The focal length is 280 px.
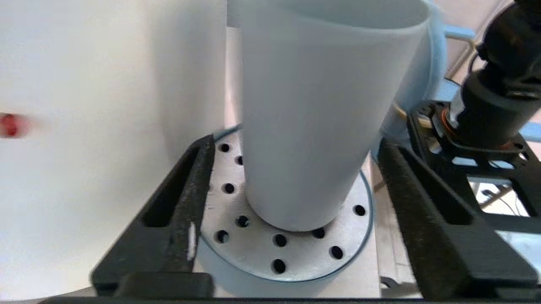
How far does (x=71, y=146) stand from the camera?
0.370 ft

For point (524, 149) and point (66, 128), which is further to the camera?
point (524, 149)

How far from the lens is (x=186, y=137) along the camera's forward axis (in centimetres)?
16.8

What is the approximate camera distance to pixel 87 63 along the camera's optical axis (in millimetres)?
95

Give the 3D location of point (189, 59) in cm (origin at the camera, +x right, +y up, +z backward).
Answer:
(-4.2, 4.8, -13.9)

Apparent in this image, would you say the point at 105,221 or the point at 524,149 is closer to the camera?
the point at 105,221

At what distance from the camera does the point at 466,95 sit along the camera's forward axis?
0.344 metres

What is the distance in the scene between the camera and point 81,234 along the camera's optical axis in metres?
0.157

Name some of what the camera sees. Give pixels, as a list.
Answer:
- cup (321, 118)

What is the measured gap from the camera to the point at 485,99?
0.323 meters

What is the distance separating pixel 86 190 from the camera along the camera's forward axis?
135 mm

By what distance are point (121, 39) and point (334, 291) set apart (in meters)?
0.197

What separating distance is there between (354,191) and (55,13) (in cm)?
17.3

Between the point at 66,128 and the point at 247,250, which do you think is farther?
the point at 247,250

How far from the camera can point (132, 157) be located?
13.7 cm

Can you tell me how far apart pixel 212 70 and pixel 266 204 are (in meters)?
0.089

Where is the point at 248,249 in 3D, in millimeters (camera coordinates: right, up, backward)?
(-13, -55, -156)

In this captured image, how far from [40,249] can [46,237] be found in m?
0.012
